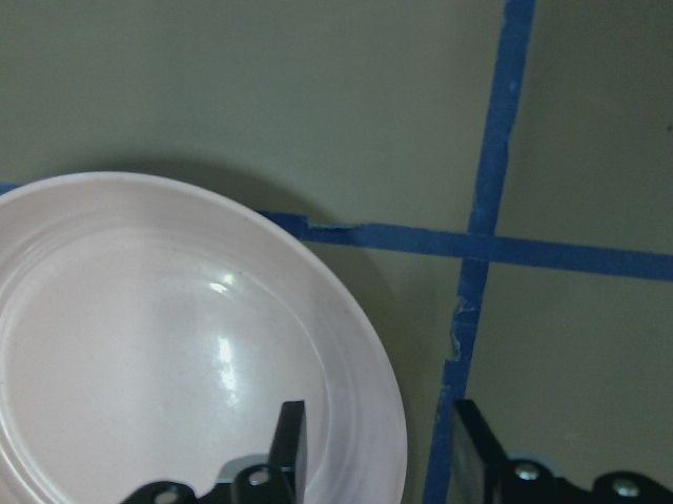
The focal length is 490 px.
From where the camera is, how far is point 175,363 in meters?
0.200

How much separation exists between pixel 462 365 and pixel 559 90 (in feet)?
0.351

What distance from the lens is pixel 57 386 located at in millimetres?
207

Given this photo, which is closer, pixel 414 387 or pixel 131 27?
pixel 131 27

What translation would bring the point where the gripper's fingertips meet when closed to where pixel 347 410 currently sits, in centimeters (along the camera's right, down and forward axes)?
(-0.9, 0.7, 4.1)

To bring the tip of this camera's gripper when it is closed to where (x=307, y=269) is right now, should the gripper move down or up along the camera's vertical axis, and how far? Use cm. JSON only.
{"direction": "up", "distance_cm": 5.2}

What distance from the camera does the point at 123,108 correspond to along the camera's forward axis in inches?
7.10

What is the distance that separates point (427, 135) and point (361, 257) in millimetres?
51

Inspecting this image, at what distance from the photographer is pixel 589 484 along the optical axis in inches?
7.89

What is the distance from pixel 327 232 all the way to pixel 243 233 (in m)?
0.032

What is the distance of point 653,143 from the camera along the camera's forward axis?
0.167 m

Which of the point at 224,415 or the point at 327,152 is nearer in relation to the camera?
the point at 327,152

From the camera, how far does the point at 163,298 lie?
194mm

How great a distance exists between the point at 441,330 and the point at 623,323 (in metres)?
0.067

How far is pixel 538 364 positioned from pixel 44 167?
207 mm

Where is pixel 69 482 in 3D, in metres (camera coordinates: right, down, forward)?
(-0.121, 0.103, 0.218)

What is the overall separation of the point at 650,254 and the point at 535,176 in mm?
51

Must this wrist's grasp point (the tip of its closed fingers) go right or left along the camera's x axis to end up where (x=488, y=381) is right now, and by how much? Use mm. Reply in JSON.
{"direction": "right", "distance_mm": 47}

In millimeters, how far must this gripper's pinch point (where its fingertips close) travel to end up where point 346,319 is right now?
43

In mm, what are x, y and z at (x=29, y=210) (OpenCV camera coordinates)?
(-111, -16, 175)

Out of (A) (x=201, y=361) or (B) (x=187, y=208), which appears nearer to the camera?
(B) (x=187, y=208)

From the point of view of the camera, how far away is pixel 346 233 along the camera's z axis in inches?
7.26

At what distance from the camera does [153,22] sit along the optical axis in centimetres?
17.2

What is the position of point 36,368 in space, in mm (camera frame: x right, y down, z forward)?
(-128, 48, 205)

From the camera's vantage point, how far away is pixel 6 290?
0.634 ft
